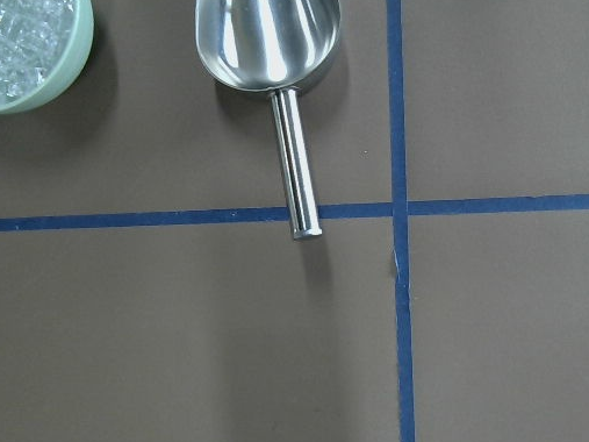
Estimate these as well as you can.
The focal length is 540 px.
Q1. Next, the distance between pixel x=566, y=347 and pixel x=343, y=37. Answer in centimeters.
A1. Close to 26.1 cm.

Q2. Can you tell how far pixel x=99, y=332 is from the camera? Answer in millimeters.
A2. It's 406 mm away.

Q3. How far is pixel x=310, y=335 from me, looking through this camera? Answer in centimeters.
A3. Estimated at 37.9 cm.

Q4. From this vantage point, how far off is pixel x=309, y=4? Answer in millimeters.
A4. That's 359 mm.

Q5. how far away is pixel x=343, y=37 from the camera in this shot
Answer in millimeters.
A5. The camera is 381 mm from pixel x=343, y=37.

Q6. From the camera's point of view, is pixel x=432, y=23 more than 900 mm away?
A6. No

